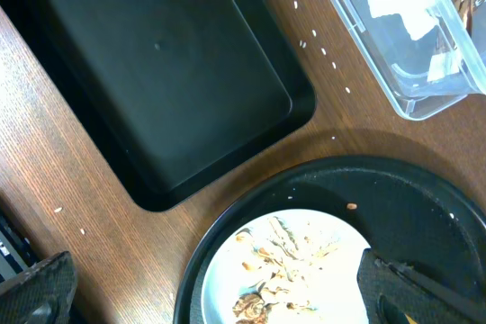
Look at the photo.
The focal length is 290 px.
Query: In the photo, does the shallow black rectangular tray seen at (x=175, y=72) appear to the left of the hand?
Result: yes
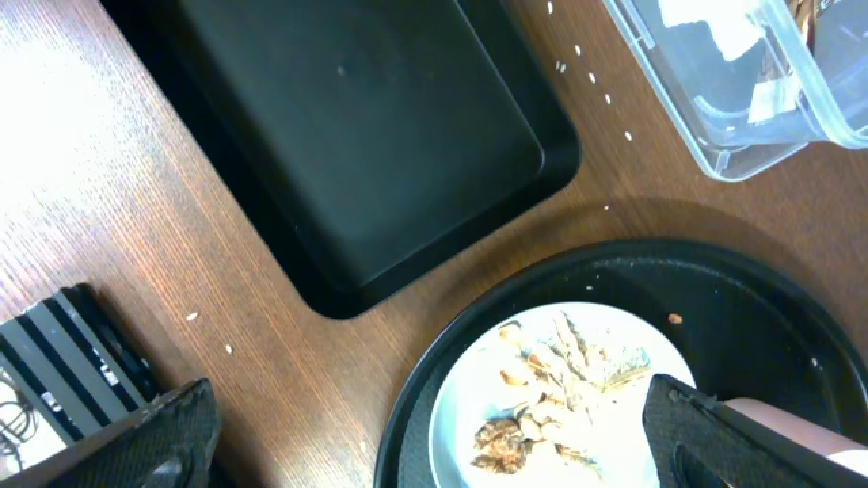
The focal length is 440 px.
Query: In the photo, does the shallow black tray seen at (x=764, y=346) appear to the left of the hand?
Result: no
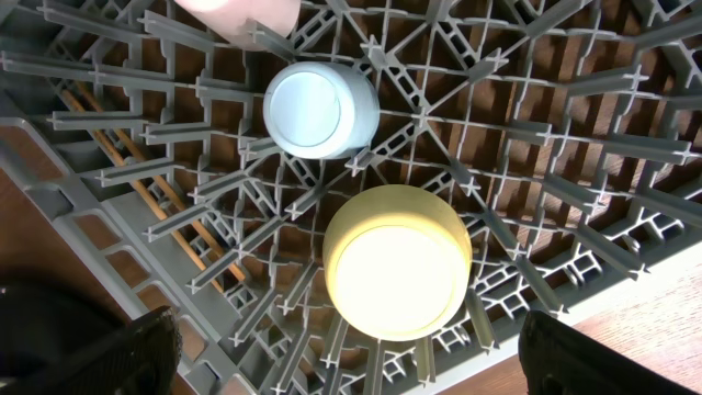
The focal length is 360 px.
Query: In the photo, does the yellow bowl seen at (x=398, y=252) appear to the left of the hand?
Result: no
